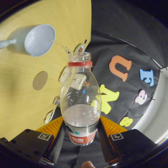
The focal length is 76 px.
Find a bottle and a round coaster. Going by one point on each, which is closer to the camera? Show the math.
Bottle: pixel (80, 98), depth: about 9.4 cm
Round coaster: pixel (40, 80), depth: about 33.4 cm
Depths: 9.4 < 33.4
Closer to the camera: bottle
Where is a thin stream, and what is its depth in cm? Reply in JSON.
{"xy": [61, 45], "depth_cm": 34.0}
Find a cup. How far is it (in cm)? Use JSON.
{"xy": [32, 40], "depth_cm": 9.2}
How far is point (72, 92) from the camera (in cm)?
9.5
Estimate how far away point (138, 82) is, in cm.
87.5
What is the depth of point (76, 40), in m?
0.461
